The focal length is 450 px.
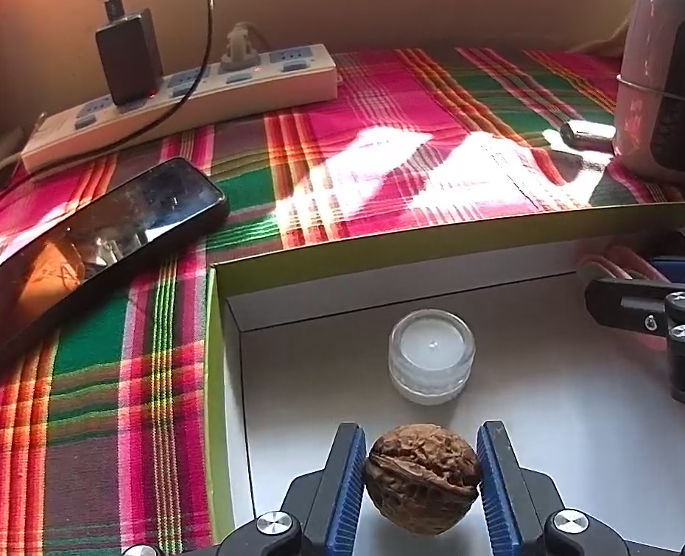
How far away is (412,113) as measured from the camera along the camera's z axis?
0.299m

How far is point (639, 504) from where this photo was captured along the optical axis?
10.7 centimetres

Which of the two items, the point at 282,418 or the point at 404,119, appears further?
the point at 404,119

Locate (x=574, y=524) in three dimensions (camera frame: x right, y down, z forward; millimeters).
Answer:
(40, 44, 64)

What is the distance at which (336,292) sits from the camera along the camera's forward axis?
0.533 feet

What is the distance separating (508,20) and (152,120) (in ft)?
1.249

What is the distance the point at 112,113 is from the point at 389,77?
22.2 centimetres

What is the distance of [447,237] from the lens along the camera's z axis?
0.504 feet

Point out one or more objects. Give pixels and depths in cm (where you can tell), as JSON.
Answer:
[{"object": "small clear plastic jar", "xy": [432, 356]}, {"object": "wrinkled brown walnut", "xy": [421, 477], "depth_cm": 9.7}]

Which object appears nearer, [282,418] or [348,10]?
[282,418]

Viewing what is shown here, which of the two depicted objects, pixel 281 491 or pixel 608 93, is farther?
pixel 608 93

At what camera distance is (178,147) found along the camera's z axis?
0.292 metres

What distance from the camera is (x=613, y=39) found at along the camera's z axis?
0.415m

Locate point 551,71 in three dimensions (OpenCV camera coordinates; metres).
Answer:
(0.192, -0.206, 0.373)

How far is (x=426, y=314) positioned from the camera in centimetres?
14.5

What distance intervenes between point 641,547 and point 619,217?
13.8 centimetres

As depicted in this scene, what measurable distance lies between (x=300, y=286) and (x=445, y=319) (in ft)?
0.168

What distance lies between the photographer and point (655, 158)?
0.694ft
